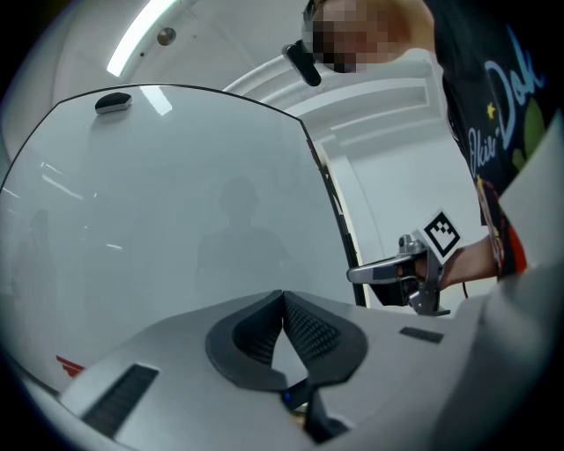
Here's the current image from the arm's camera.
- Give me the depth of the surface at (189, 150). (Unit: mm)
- About 238 mm
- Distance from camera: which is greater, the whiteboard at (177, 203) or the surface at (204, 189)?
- The surface at (204, 189)
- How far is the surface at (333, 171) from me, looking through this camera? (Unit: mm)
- About 734 mm
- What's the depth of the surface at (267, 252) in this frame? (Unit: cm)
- About 25.5 cm
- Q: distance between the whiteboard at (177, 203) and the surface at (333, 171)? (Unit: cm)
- About 78.4 cm
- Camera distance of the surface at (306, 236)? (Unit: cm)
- About 31.6 cm
